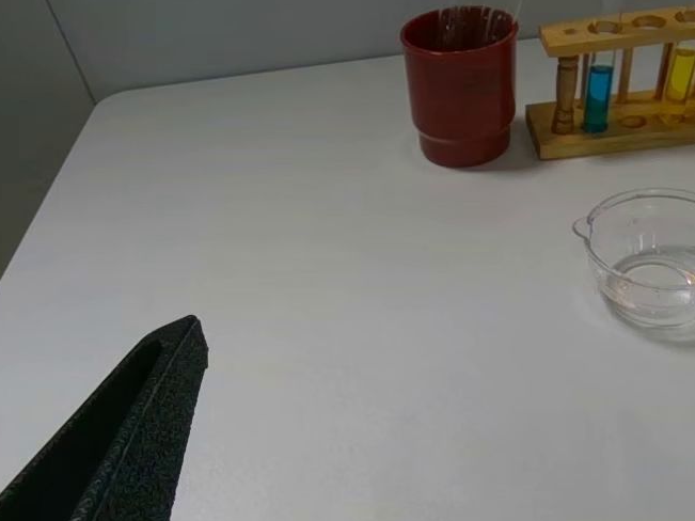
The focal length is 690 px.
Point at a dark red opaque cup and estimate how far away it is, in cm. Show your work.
Location: (459, 78)
Edges: (409, 87), (514, 87)
Apparent size = 514 - 409 = 105 px
Physical size ≈ 7.3 cm
Depth = focal length × physical size / apparent size = 690 × 7.3 / 105 = 48.0 cm
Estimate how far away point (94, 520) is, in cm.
7.8
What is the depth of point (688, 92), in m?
0.50
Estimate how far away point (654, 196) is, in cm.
44.5
